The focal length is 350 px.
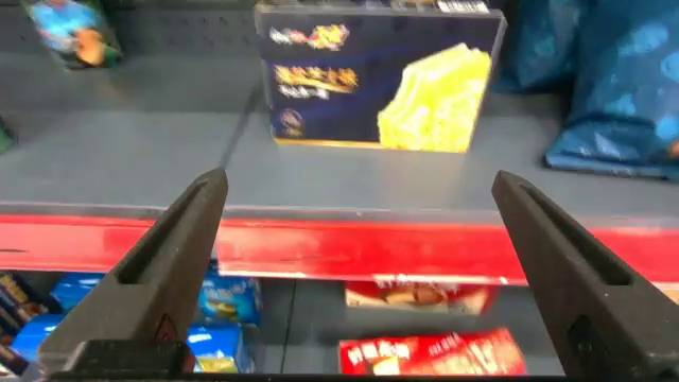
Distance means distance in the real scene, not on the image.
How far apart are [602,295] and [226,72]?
0.441 metres

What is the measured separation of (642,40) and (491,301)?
0.506 meters

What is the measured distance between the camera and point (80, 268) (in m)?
0.251

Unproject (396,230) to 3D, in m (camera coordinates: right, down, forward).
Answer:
(0.040, 0.028, 0.239)

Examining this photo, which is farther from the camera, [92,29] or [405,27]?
[92,29]

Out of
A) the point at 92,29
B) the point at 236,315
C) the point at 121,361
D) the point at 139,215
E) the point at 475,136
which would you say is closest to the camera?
the point at 121,361

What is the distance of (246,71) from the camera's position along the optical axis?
1.415 ft

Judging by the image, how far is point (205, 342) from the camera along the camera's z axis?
469 millimetres

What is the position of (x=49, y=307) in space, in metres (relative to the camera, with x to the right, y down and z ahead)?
(-0.487, 0.197, 0.578)

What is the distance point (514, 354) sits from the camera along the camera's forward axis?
48.0 centimetres

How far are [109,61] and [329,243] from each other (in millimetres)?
388

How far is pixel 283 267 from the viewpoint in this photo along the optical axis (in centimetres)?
25.2

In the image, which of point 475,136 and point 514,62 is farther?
point 514,62

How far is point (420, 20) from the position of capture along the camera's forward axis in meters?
0.251

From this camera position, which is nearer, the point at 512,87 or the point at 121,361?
the point at 121,361

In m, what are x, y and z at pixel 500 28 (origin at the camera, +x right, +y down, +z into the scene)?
(0.120, -0.120, 0.254)

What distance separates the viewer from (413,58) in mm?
272

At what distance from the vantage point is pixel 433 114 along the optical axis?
308 mm

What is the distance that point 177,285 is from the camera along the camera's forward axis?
0.272ft

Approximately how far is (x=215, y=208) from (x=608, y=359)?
107 millimetres

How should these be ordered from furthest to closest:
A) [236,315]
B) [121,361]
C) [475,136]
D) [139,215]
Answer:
[236,315] → [475,136] → [139,215] → [121,361]

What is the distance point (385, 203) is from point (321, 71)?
0.118 m

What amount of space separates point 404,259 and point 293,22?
19.0cm
